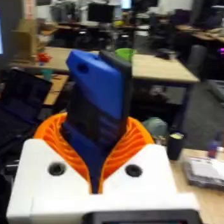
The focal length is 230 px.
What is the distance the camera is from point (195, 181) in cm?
81.5

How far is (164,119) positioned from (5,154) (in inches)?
72.07

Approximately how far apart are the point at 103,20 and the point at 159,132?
4776 millimetres

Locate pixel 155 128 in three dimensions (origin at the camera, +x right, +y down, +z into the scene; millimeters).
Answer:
(225, 88, 1254)

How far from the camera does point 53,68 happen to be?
2.252 meters

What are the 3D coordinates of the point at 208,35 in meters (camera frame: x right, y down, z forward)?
(2.080, -1.661, 5.290)

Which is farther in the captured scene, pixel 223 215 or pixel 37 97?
pixel 37 97

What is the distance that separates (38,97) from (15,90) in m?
0.163

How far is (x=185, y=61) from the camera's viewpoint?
5.674 m

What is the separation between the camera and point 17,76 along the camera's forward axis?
1.154m

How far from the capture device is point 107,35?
5513mm

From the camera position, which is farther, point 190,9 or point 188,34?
point 190,9

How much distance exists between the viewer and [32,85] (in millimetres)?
1097

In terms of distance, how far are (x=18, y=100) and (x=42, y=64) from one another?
1.316m

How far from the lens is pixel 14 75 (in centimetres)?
116.6

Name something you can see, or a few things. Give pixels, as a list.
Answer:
- blue screwdriver (98,106)

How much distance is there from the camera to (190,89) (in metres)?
2.367
